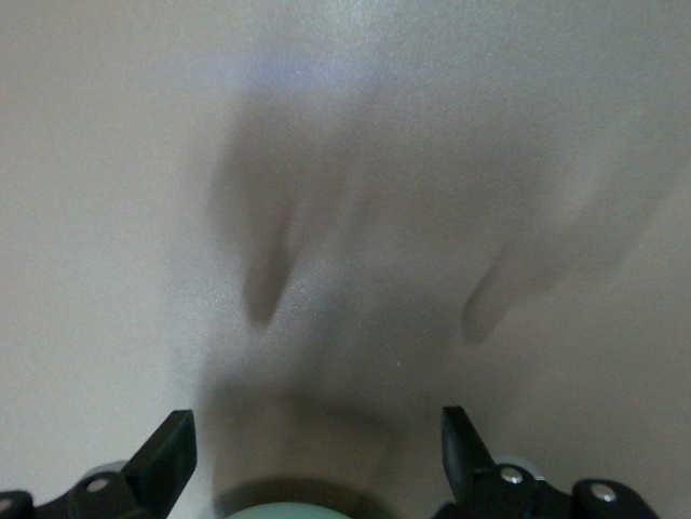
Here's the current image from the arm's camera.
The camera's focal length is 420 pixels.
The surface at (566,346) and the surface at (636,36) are 110 mm apart.
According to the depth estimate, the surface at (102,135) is 149 mm from the camera.
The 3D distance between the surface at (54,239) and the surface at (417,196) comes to 145 mm.
